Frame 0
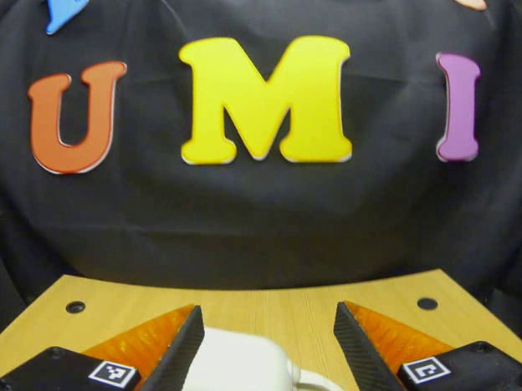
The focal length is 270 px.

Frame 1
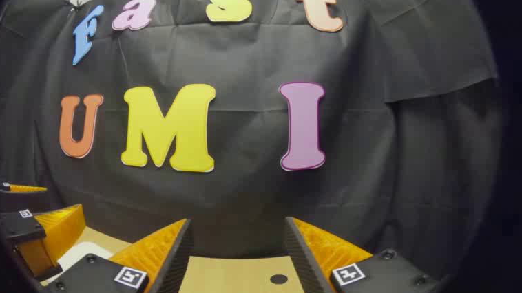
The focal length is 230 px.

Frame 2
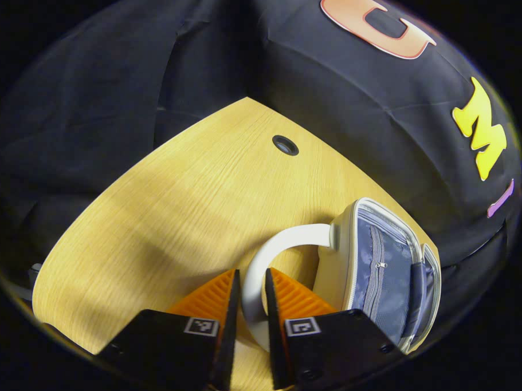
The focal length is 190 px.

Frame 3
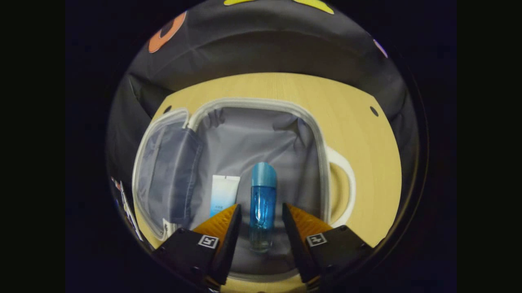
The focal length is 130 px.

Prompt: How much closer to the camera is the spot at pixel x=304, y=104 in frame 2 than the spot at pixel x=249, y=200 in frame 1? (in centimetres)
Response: 40.7 centimetres

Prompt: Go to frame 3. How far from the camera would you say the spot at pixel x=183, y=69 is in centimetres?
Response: ~33.7 centimetres

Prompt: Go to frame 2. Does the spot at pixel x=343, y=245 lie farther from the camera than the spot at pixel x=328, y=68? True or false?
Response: False

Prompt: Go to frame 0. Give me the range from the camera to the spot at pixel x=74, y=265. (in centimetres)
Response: ~58.2 centimetres

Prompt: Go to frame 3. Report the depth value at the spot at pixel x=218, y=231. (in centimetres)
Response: ~8.8 centimetres

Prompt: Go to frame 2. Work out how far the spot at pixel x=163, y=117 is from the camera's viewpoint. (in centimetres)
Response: ~40.9 centimetres

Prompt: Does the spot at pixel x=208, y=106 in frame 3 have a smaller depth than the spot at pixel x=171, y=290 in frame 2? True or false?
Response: False

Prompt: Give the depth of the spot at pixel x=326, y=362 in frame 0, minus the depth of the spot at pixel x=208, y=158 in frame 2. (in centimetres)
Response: 17.2 centimetres

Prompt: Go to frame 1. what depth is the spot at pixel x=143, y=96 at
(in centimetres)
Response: ~73.6 centimetres

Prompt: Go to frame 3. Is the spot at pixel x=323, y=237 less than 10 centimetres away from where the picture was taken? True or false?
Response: True

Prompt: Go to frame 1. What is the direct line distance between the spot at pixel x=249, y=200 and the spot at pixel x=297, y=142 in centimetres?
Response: ~27.9 centimetres

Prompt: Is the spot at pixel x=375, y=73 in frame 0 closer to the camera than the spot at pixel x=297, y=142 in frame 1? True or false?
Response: True

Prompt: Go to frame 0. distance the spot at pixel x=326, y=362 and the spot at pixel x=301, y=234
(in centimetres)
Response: ~30.4 centimetres

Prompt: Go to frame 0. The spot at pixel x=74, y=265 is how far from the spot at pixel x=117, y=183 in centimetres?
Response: ~32.4 centimetres

